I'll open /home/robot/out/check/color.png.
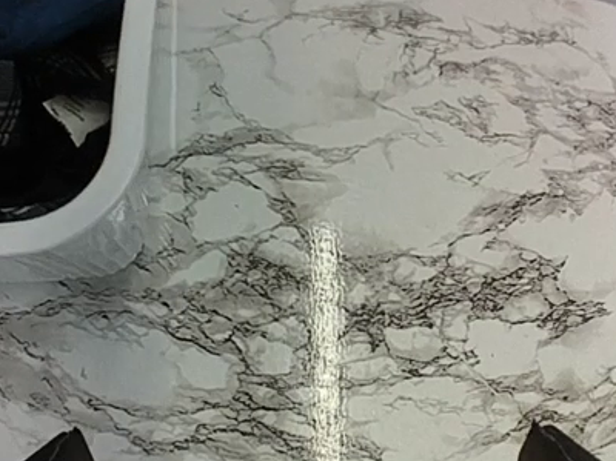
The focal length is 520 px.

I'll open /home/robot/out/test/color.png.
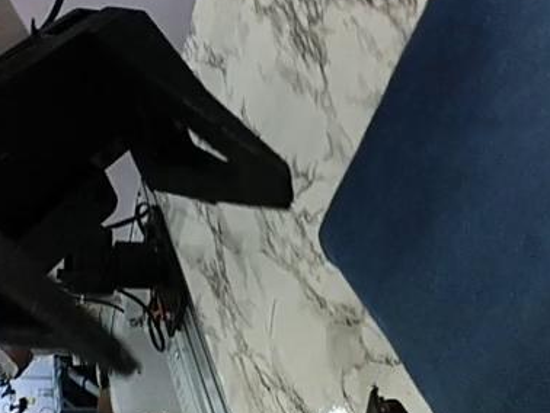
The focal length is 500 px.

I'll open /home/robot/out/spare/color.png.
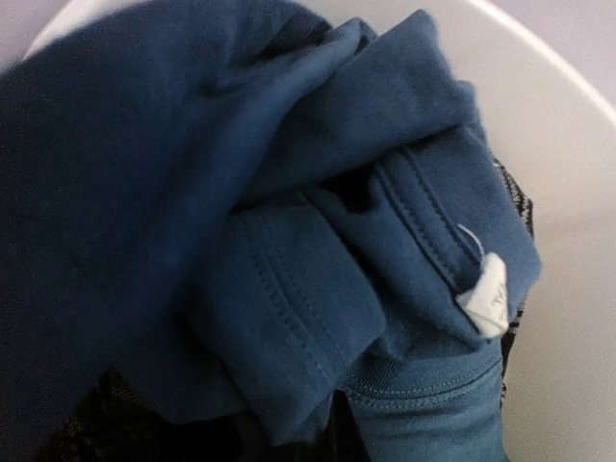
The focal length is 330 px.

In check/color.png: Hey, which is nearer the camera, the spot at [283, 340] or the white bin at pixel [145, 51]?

Closer: the white bin at pixel [145, 51]

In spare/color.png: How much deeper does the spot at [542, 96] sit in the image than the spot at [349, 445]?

I'd say 48 millimetres.

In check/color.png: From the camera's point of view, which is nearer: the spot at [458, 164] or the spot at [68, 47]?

It looks like the spot at [68, 47] is nearer.

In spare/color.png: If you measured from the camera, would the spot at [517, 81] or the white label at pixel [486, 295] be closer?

It looks like the white label at pixel [486, 295] is nearer.

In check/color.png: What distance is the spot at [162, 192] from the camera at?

It's about 338 millimetres away.

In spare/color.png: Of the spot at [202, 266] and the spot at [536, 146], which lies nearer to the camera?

Pretty sure it's the spot at [202, 266].

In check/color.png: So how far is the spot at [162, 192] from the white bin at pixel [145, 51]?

My estimate is 169 millimetres.

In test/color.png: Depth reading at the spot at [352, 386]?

277 millimetres from the camera.

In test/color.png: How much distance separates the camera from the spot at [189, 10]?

Maybe 647 millimetres.

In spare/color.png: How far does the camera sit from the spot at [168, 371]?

Close to 76 millimetres.

